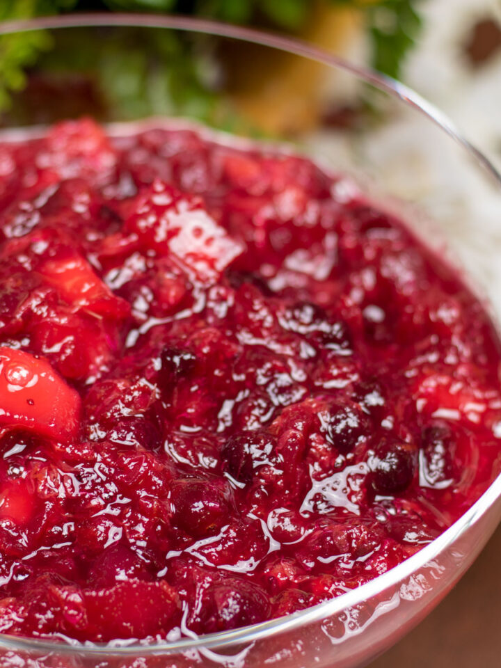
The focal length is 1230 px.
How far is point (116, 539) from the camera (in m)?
0.23
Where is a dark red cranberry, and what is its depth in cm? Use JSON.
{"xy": [233, 605], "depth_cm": 21.8}
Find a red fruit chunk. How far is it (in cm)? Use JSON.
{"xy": [182, 231], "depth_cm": 27.8}
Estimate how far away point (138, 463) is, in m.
0.23
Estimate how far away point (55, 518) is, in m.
0.23
